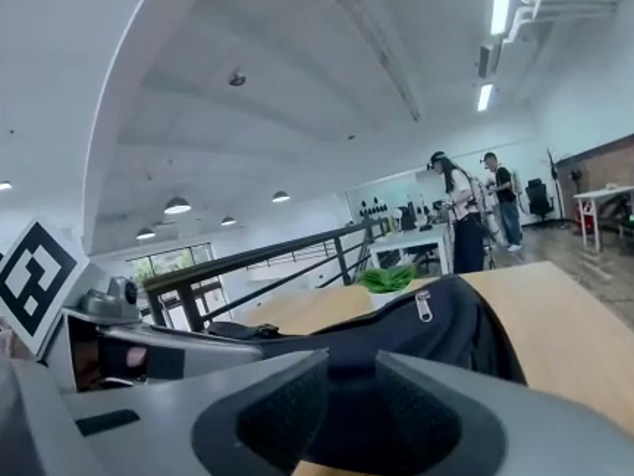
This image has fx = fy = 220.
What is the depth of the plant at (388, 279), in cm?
52.6
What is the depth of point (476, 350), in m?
0.161
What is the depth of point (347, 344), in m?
0.219
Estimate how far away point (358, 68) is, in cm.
304.6
